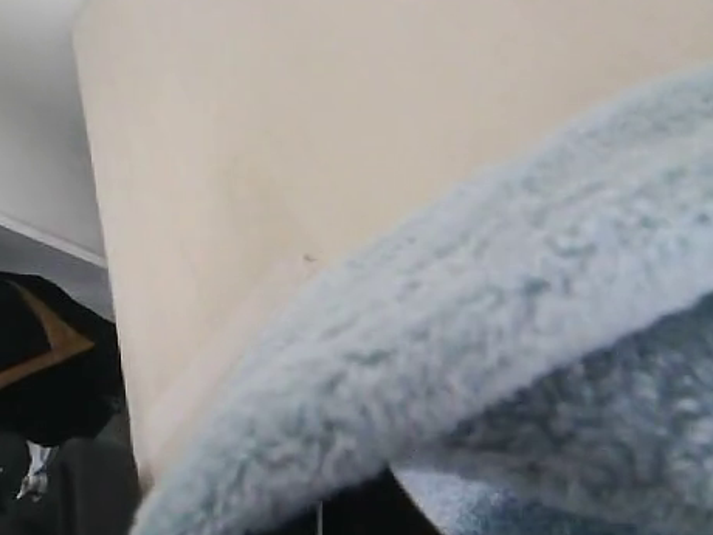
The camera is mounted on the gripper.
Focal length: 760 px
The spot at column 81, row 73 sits 50 cm from the camera.
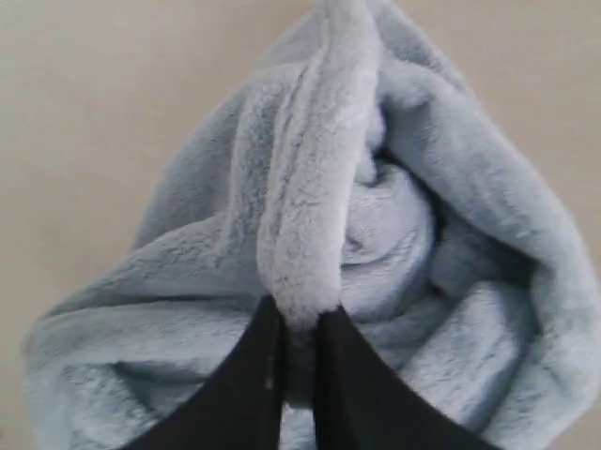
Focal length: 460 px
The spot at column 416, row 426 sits 7 cm from the camera.
